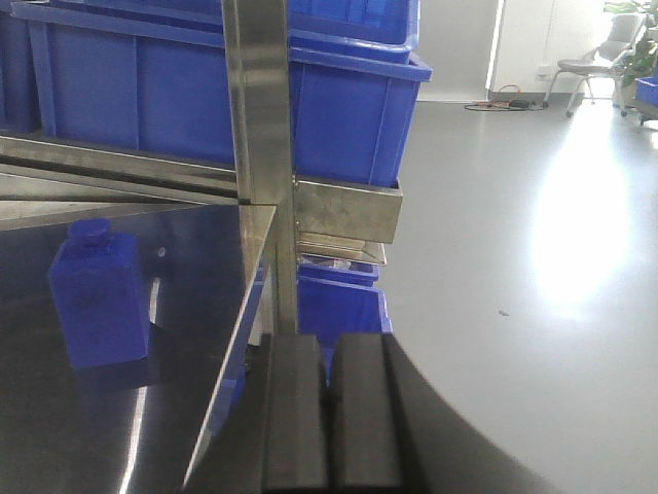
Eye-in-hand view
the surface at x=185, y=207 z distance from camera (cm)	57.7
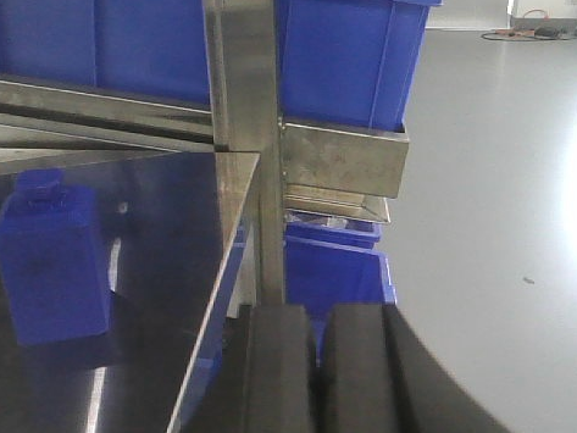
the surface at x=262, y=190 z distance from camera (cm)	60.2
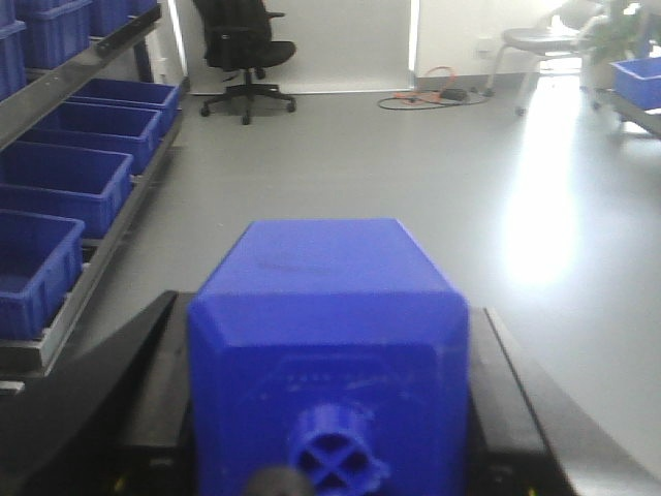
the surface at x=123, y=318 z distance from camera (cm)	164.3
